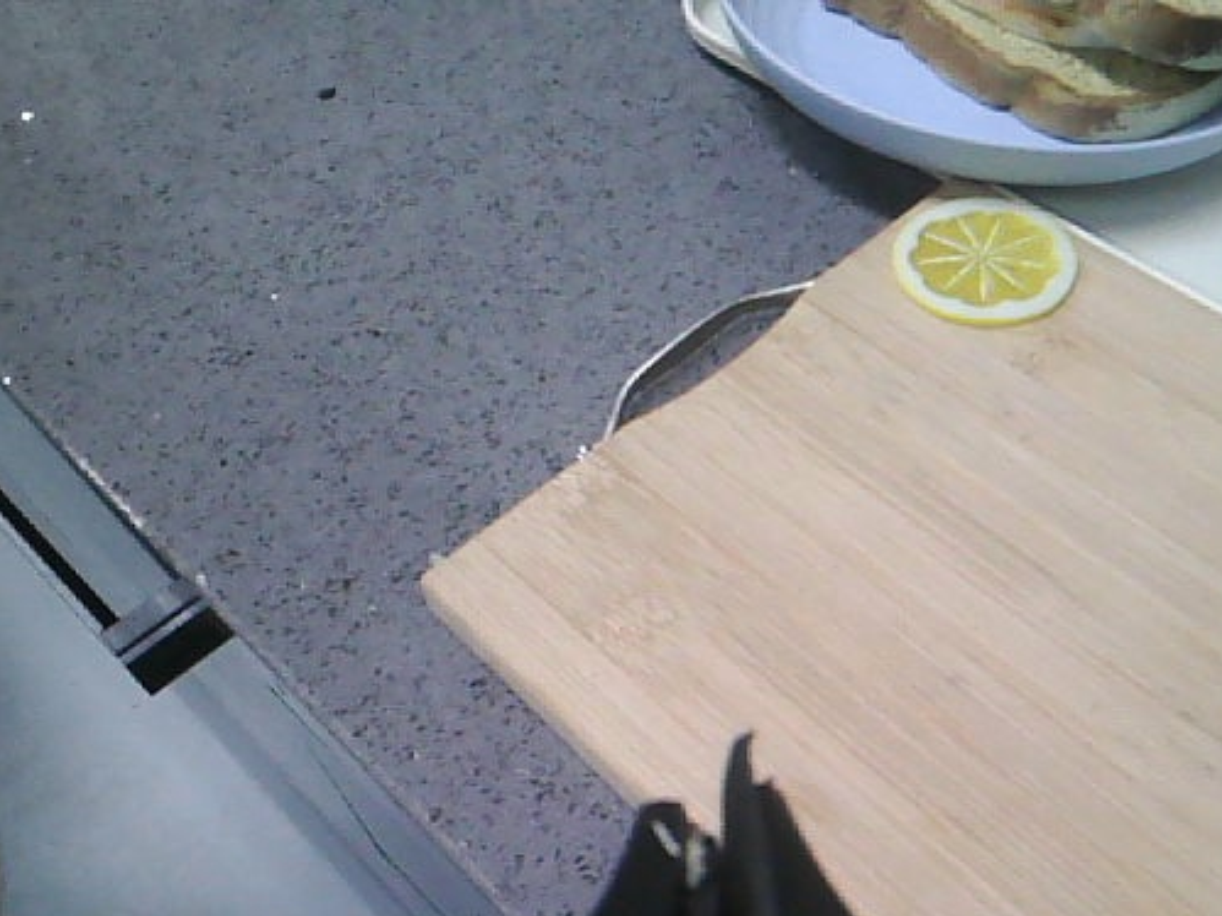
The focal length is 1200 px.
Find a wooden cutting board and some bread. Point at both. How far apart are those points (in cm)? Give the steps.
Wooden cutting board: at (1083, 611), depth ≈ 31.9 cm
Bread: at (1088, 96), depth ≈ 41.5 cm
Offset in the image plane ≈ 17.4 cm
Depth offset = 41.5 − 31.9 = 9.6 cm
Total distance = √(offset in the image plane² + depth offset²) = √(17.4² + 9.6²) = 19.9 cm
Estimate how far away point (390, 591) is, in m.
0.35
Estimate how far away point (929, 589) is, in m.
0.32
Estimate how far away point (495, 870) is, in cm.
30.0
